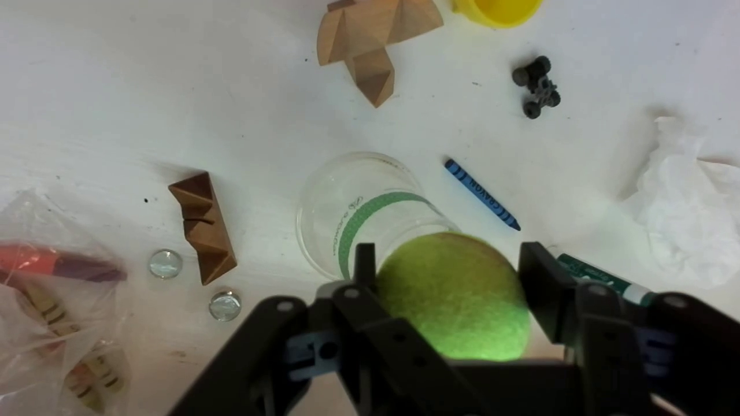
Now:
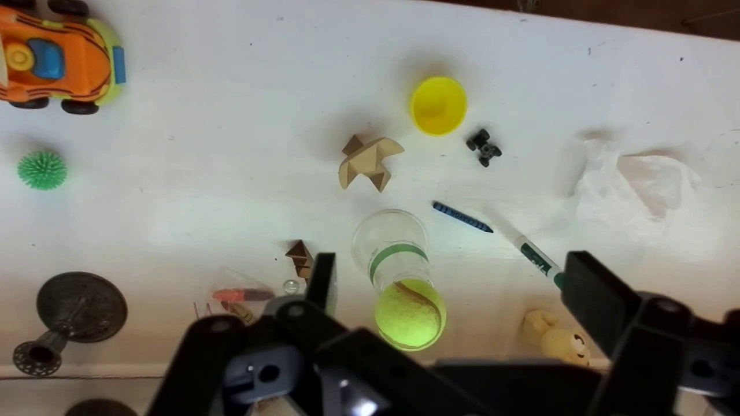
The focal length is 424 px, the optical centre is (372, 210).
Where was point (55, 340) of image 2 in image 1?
out of view
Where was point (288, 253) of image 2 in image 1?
[174, 185]
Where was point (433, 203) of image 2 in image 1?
[446, 161]
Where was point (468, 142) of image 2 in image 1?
[516, 71]
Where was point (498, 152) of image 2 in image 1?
[556, 99]
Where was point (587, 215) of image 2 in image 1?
[657, 222]
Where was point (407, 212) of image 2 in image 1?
[404, 166]
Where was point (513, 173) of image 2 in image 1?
[561, 143]
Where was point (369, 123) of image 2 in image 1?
out of view
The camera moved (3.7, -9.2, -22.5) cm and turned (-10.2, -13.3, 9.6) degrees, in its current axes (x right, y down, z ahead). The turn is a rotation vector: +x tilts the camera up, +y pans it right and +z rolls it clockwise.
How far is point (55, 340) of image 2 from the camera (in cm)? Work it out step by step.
Match in image 1: out of view, so can't triangulate
Depth: about 42.1 cm
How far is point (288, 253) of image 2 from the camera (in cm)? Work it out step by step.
Match in image 1: (174, 185)
Lens distortion: small
Without the rotation = (174, 185) rotated by (10.2, 13.3, -9.6) degrees = (274, 137)
Shift in y = 137 - 253 = -116 px
Pixels from centre = 137 - 210 = -73 px
Depth = (focal length * move down - pixels from centre * move ahead) / shift = (424 * (-9.2) - (-73) * (-22.5)) / (-116) = (-3900.8 - 1642.5) / (-116) = -5543.3 / (-116) = 47.8 cm
